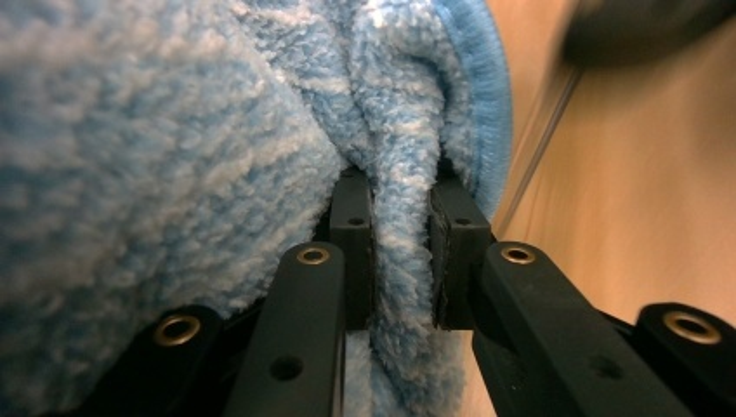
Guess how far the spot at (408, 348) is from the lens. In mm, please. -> 87 millimeters
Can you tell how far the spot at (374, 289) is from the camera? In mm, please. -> 90 millimeters
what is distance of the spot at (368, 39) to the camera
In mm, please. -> 91 millimeters
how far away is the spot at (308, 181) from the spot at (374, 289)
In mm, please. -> 31 millimeters
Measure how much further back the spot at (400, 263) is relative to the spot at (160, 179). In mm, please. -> 21 millimeters
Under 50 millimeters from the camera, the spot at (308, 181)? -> No
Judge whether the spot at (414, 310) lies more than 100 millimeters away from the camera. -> No
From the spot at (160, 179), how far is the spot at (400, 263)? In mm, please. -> 52 millimeters
